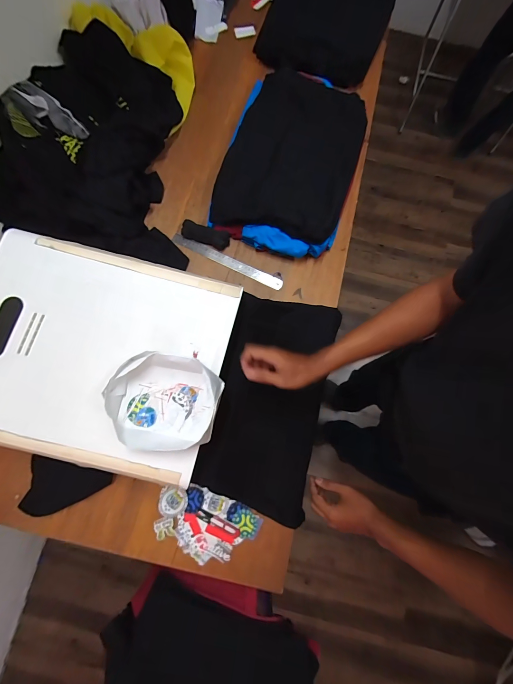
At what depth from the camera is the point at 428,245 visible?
1.675 metres

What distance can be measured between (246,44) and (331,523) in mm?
1402

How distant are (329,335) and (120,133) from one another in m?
0.736

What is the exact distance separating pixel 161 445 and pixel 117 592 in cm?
138.8

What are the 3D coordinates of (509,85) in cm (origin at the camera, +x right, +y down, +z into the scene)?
(165.9, -167.7, 178.3)

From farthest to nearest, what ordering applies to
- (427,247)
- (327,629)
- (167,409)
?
(427,247), (327,629), (167,409)

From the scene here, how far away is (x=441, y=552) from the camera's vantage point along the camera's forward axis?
0.424 meters

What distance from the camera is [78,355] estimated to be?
0.574 meters

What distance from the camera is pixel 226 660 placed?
2.733 feet

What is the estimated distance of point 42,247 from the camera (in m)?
0.604

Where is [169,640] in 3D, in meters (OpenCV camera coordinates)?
(-0.234, 0.815, 0.811)

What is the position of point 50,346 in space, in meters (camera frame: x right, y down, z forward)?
(-0.391, 0.007, 0.574)

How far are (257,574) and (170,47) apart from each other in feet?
4.470

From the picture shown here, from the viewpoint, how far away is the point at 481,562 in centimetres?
40.0

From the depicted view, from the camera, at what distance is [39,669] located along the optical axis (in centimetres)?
129.0

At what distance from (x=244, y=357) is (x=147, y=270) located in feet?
0.903

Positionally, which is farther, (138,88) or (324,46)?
(324,46)

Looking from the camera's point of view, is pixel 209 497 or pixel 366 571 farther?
pixel 366 571

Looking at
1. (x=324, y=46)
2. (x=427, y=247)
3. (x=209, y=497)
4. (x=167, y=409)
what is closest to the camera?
(x=167, y=409)

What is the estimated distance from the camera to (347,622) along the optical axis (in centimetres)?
126.0

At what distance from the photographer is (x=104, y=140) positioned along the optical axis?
717mm

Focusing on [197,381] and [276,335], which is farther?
[276,335]

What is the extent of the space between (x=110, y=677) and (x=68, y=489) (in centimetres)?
49.9
